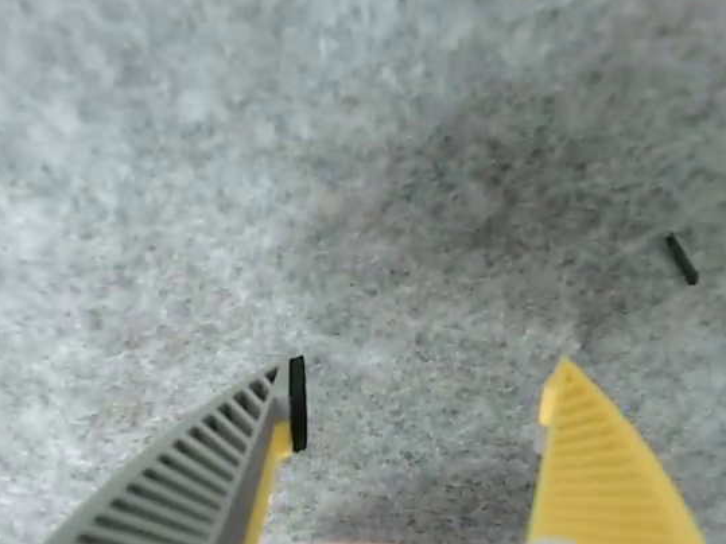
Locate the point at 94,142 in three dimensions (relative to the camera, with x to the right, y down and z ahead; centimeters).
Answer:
(-4.5, -2.2, 10.2)

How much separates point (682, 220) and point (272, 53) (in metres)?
0.079

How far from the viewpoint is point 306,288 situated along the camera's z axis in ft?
0.395

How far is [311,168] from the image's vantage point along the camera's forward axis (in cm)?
10.7

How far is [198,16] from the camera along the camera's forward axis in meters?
0.092

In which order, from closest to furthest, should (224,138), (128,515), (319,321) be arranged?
(128,515) < (224,138) < (319,321)

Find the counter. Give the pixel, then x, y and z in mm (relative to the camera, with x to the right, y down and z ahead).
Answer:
(178, 125), at (-31, -24, 101)

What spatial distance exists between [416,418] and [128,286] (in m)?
0.071

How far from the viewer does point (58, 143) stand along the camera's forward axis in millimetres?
101

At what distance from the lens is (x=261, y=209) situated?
0.110 m

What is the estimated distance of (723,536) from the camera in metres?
0.177

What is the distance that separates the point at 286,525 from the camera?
0.164m

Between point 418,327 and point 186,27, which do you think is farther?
point 418,327

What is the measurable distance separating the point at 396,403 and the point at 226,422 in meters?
0.049

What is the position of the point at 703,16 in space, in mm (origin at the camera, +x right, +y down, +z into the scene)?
(51, -38, 96)

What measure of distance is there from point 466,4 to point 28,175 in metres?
0.078

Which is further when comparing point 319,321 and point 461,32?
point 319,321

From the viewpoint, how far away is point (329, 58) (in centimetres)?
9.6
